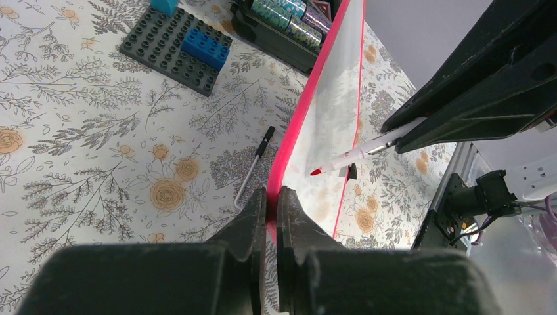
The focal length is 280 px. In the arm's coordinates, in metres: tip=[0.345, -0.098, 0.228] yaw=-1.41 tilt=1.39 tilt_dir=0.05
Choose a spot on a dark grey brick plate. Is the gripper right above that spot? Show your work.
Dark grey brick plate: at (174, 46)
Where the gripper would land: (182, 255)
Offset right in the image: about -0.062 m
Offset up in the image: about 0.283 m
Image right, in the arm's axes = (cos(yaw), sin(yaw)) = (cos(-1.41), sin(-1.41)) = (0.160, -0.987)
Image up, in the arm's axes = (-sin(yaw), cos(yaw)) = (0.987, 0.160)
Move = offset right * image right + offset up * image up = -0.062 * (0.160, -0.987) + 0.283 * (0.987, 0.160) = (0.269, 0.106) m
Target = tip + move = (0.345, -0.098) + (0.269, 0.106) = (0.614, 0.008) m
Distance to move = sqrt(0.269^2 + 0.106^2) = 0.289 m
Lined up (within 0.02 m)? 0.289 >= 0.02, so no
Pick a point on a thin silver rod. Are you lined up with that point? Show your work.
Thin silver rod: at (252, 167)
Where the gripper would land: (182, 255)
Offset right in the image: about 0.079 m
Offset up in the image: about 0.128 m
Image right, in the arm's axes = (cos(yaw), sin(yaw)) = (cos(-1.41), sin(-1.41)) = (0.160, -0.987)
Image up, in the arm's axes = (-sin(yaw), cos(yaw)) = (0.987, 0.160)
Move = offset right * image right + offset up * image up = 0.079 * (0.160, -0.987) + 0.128 * (0.987, 0.160) = (0.139, -0.057) m
Target = tip + move = (0.345, -0.098) + (0.139, -0.057) = (0.484, -0.155) m
Distance to move = sqrt(0.139^2 + (-0.057)^2) = 0.150 m
Lined up (within 0.02 m)? 0.150 >= 0.02, so no
